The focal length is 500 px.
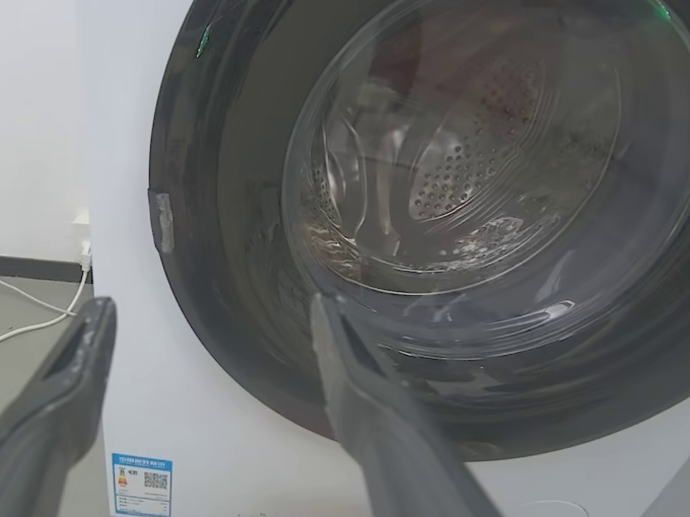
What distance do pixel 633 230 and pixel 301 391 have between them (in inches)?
11.94

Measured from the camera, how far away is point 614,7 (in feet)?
1.21

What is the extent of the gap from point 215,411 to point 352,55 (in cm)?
35.3

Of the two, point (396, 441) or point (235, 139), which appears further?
point (235, 139)

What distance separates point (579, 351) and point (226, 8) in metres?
0.40

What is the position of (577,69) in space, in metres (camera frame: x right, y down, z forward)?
(0.167, -0.139, 0.413)

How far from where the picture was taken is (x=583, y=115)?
1.431 feet

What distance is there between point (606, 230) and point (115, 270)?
41.8 centimetres

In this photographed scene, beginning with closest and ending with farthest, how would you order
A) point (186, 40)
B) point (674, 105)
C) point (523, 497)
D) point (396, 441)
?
point (396, 441), point (186, 40), point (674, 105), point (523, 497)

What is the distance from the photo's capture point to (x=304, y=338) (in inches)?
17.26

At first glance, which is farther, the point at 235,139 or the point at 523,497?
the point at 523,497

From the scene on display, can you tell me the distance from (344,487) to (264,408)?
15.1 centimetres

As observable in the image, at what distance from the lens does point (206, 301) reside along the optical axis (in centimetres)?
39.4

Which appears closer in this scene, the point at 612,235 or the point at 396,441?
the point at 396,441

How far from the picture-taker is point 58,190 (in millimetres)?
928

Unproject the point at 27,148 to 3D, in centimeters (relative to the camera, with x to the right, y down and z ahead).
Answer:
(-61.8, -22.4, 87.8)

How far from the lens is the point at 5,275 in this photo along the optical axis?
1031 mm

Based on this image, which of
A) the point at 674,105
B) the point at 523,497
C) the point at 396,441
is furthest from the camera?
the point at 523,497

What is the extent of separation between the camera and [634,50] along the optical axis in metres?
0.39

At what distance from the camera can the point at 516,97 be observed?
0.43 meters

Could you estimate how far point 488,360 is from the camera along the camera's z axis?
480 mm

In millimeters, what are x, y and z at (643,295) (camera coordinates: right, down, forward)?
(237, 31, 461)

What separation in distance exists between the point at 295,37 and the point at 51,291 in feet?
3.14
